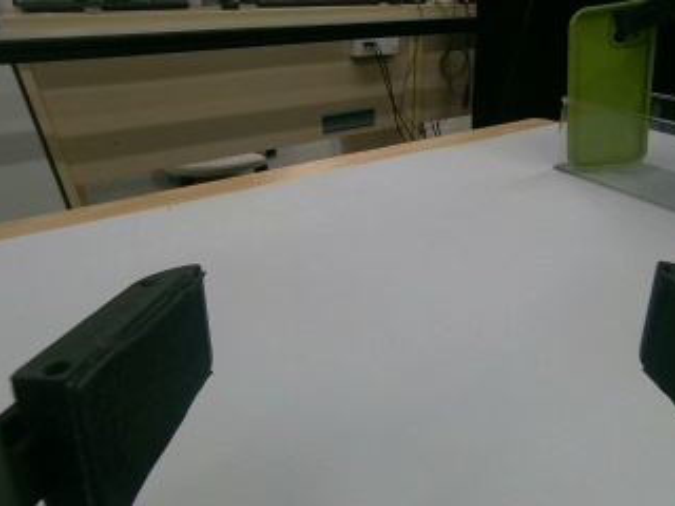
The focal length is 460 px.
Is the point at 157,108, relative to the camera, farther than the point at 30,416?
Yes

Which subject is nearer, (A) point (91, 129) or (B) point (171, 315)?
(B) point (171, 315)

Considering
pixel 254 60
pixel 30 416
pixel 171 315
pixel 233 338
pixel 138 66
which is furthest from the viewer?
pixel 254 60

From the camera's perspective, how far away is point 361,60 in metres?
1.555

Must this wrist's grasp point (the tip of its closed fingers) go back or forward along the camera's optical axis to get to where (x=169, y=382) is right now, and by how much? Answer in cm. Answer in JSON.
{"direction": "back", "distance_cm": 3.1}

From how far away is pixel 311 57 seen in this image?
4.845 ft

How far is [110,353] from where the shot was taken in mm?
67

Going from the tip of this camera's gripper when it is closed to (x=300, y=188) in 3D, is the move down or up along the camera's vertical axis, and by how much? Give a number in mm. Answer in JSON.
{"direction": "up", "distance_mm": 71}

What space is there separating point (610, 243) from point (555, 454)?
0.680 feet

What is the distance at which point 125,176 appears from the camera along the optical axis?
1.403m

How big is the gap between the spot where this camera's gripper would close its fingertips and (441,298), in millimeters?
177

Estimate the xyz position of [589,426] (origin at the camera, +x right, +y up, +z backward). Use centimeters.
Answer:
(11.1, -7.7, -19.1)

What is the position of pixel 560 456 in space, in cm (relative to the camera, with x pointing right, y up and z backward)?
(9.2, -8.4, -18.1)

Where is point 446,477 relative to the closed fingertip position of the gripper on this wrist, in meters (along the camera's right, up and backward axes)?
(0.024, -0.082, -0.066)

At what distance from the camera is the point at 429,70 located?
1660 millimetres

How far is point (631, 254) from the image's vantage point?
314 mm

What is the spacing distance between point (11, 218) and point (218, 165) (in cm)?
89.3

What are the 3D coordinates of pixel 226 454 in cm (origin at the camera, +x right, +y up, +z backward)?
(-4.6, -8.5, -19.6)

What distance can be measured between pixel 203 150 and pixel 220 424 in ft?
4.499

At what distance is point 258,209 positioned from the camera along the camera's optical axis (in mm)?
414

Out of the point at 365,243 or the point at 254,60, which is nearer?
the point at 365,243

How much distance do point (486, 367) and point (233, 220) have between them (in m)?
0.252

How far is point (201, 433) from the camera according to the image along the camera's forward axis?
0.681 feet

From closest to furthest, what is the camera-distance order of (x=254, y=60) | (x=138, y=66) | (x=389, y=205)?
1. (x=389, y=205)
2. (x=138, y=66)
3. (x=254, y=60)

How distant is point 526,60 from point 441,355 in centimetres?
137.5

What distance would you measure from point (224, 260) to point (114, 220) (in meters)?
0.133

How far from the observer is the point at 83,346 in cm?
6.7
